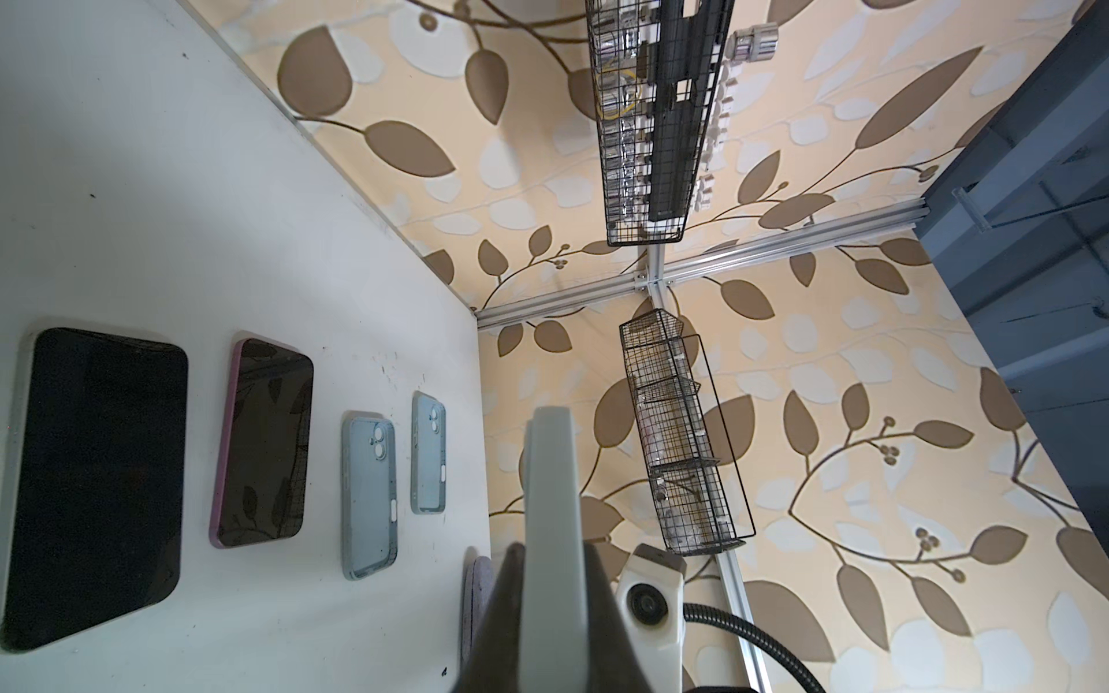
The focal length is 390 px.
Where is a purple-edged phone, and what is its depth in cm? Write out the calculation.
Position in the image: (263, 446)
Edges: (221, 441), (308, 451)
Size in pixels = sqrt((308 - 221)^2 + (451 - 441)^2) = 88 px
True size: about 6.7 cm
Distance = focal length * true size / size in pixels = 390 * 6.7 / 88 = 29.7 cm
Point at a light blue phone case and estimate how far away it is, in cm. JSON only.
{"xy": [367, 431], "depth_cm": 43.7}
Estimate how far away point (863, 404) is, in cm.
69.9
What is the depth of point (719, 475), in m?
0.70
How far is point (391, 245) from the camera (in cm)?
57.2
